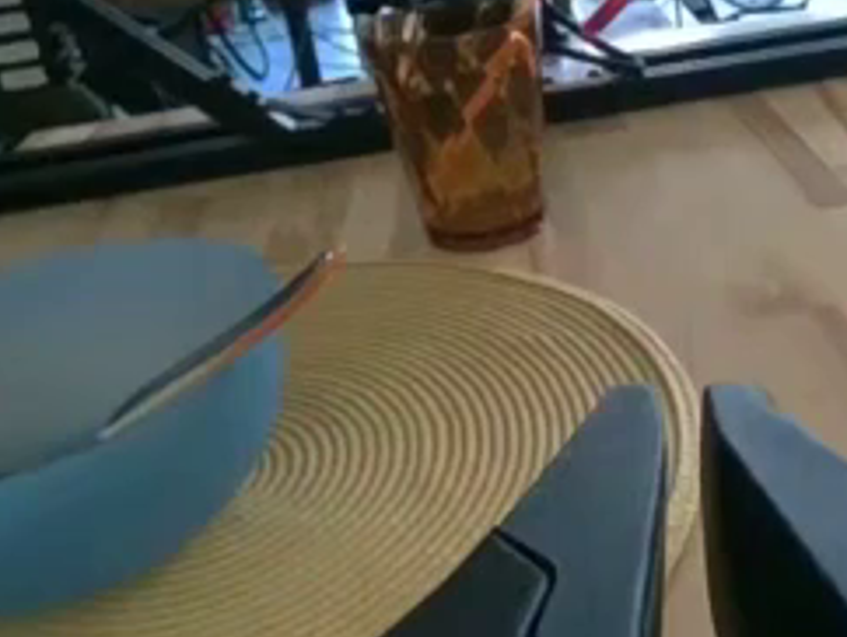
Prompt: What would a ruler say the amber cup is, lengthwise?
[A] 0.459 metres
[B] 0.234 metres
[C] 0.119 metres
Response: C

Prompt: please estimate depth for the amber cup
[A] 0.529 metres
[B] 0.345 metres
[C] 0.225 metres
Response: A

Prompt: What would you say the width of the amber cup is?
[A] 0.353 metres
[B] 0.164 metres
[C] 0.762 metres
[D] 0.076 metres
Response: D

